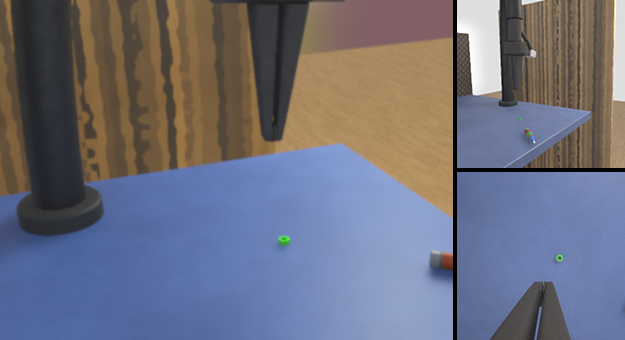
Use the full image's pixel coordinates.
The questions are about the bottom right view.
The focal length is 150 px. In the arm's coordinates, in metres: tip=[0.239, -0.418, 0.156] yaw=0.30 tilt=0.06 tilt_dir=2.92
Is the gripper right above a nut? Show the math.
Nut: at (559, 260)
Spot straight below the gripper: (552, 258)
Offset right in the picture ≈ 0.011 m
Offset up in the picture ≈ -0.001 m
Picture right, in the arm's axes = (cos(yaw), sin(yaw)) = (cos(0.30), sin(0.30)) = (0.955, 0.296)
Picture up, in the arm's axes = (-sin(yaw), cos(yaw)) = (-0.296, 0.955)
Move = offset right × picture right + offset up × picture up = 0.011 × (0.955, 0.296) + (-0.001) × (-0.296, 0.955) = (0.011, 0.002) m
New position = tip + move = (0.239, -0.418) + (0.011, 0.002) = (0.250, -0.416) m
Distance to move = √(0.011² + 0.002²) = 0.011 m
Lined up (within 0.02 m)? 0.011 < 0.02, so yes
